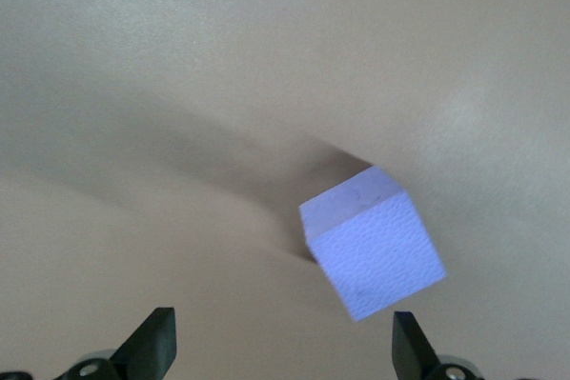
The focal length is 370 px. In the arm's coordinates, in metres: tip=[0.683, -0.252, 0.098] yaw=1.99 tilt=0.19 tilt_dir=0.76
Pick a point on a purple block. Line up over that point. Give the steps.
Purple block: at (367, 238)
Where the gripper would land: (283, 238)
Offset right in the picture ≈ 0.046 m
Offset up in the picture ≈ 0.023 m
Picture right, in the arm's axes = (cos(yaw), sin(yaw)) = (cos(1.99), sin(1.99)) = (-0.407, 0.913)
Picture up, in the arm's axes = (-sin(yaw), cos(yaw)) = (-0.913, -0.407)
Move = offset right * picture right + offset up * picture up = 0.046 * (-0.407, 0.913) + 0.023 * (-0.913, -0.407) = (-0.040, 0.033) m
Target = tip + move = (0.683, -0.252) + (-0.040, 0.033) = (0.643, -0.219) m
Distance to move = sqrt((-0.040)^2 + 0.033^2) = 0.052 m
Lined up before the move (within 0.02 m)? 0.052 >= 0.02, so no
